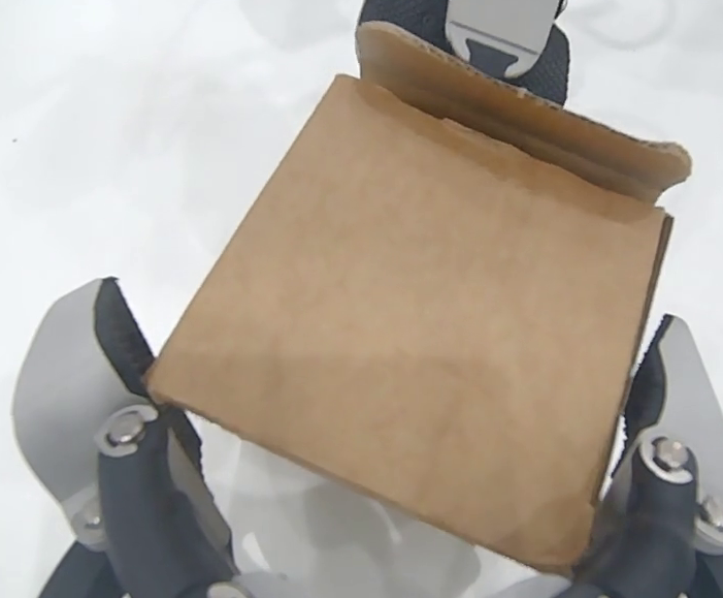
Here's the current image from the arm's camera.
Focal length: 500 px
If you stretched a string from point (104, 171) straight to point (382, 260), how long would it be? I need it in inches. 6.0 inches
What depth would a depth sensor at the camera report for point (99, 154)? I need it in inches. 8.0 inches
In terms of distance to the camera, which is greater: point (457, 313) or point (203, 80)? Point (203, 80)
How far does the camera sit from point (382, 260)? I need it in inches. 4.0 inches
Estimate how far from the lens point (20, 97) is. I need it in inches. 8.4 inches
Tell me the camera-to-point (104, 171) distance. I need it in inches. 7.9 inches
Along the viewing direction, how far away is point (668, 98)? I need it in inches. 8.8 inches
